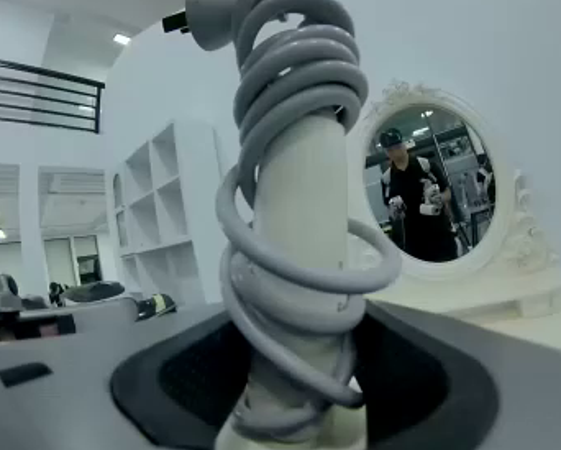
<question>Report the depth value at the spot at (401, 105). In cm, please. Format: JSON</question>
<answer>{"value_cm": 73.3}</answer>
<question>Judging from the image, how far is the hair dryer at (307, 212) from the spot at (256, 184)? In cm, please. Format: JSON</question>
<answer>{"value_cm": 2.5}</answer>
<question>Say the depth of the hair dryer at (307, 212). In cm, please. Format: JSON</question>
<answer>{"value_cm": 8.7}</answer>
